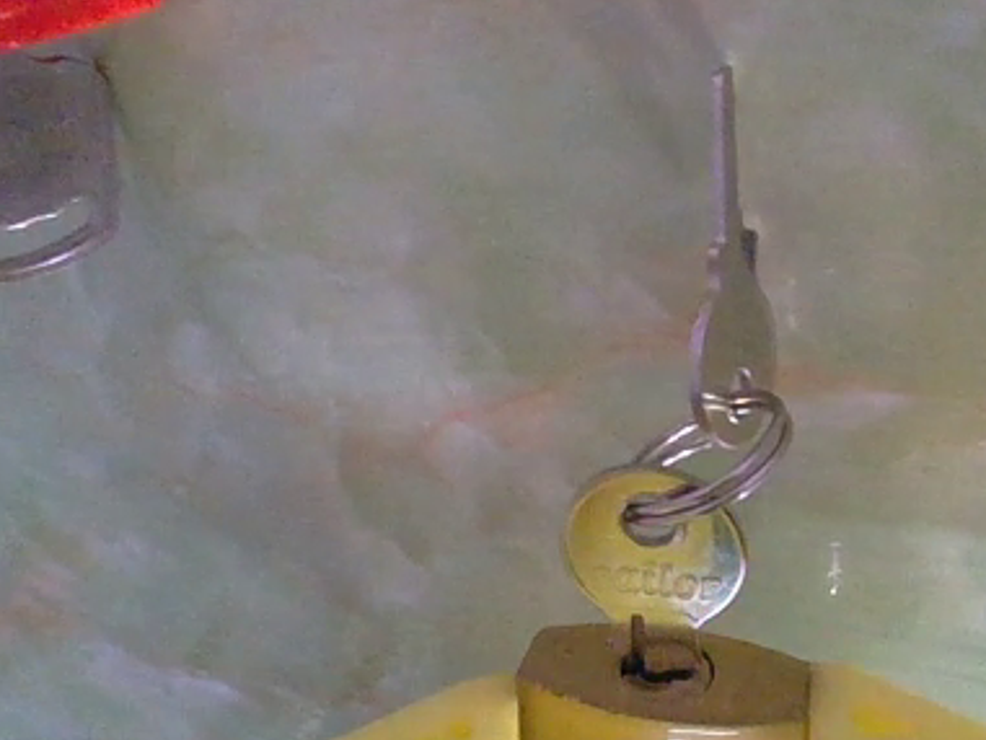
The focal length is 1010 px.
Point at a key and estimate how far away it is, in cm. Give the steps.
Position in the image: (736, 322)
Opposite edges: (733, 89), (733, 446)
Size in the image = 446 - 89 = 357 px
Physical size: about 3.5 cm
Distance = focal length * physical size / size in the image = 1010 * 3.5 / 357 = 9.9 cm
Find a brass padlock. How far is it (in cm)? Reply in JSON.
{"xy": [663, 736], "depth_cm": 8.1}
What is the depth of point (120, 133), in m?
0.117
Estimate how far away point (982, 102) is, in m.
0.081
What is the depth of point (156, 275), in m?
0.127
